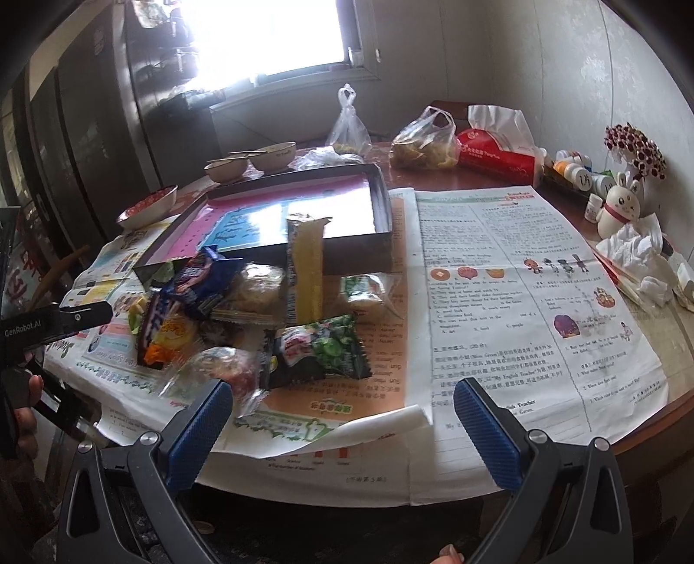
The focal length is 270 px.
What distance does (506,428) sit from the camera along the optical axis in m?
0.067

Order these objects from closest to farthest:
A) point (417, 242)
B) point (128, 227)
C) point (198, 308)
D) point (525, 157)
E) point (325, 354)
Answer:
point (325, 354), point (198, 308), point (417, 242), point (525, 157), point (128, 227)

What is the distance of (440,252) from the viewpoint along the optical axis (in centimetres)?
25.4

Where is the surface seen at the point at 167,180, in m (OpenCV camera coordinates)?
(-0.740, -0.516, 0.845)

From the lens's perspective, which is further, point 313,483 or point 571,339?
point 571,339

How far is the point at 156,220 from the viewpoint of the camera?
45.3 cm

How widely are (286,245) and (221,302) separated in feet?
0.246

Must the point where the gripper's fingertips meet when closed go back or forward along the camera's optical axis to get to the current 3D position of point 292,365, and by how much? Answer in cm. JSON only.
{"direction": "forward", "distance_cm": 2.7}

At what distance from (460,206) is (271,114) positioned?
1294 millimetres

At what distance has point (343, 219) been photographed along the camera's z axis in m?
0.301

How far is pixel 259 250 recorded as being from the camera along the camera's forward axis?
0.742ft

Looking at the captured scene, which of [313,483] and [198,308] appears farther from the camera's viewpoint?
[198,308]

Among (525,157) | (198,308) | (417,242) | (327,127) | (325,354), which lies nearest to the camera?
(325,354)

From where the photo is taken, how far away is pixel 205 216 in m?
0.379

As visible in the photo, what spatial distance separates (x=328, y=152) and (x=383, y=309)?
0.372 meters

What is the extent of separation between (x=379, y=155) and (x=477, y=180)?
269 millimetres

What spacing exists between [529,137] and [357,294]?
18.49 inches

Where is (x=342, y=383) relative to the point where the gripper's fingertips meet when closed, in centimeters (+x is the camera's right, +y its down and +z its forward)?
(-0.2, 1.5, 3.8)

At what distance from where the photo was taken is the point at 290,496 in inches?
4.79

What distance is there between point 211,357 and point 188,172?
1230 mm

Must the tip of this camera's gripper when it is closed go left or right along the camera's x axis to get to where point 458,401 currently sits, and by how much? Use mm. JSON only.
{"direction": "right", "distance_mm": 48}

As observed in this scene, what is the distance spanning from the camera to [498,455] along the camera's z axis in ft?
0.209

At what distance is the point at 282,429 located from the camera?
146 millimetres

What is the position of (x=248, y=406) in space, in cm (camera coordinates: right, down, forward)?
(-5.6, 6.0, 14.1)

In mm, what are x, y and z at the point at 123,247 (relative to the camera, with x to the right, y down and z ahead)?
(-456, -117, 403)

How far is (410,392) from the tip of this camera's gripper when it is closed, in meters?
0.052

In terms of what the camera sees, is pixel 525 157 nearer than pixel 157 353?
No
